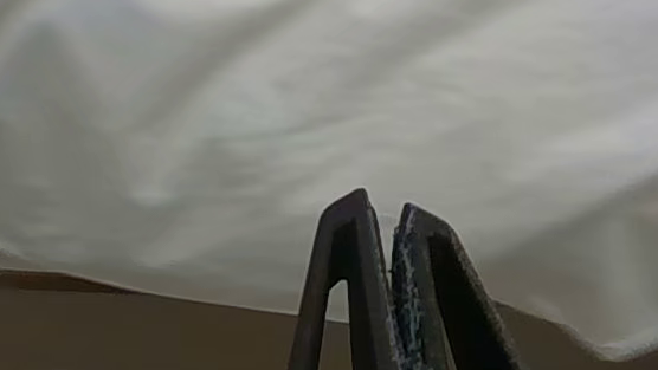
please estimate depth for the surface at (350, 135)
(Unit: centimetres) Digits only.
45.0
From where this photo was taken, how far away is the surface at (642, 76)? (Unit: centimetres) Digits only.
43.0
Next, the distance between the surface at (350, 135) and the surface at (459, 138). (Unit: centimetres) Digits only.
6.2
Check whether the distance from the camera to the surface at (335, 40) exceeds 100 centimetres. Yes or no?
no
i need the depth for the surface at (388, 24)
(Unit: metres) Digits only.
0.443
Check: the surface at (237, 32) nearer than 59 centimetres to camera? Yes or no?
yes
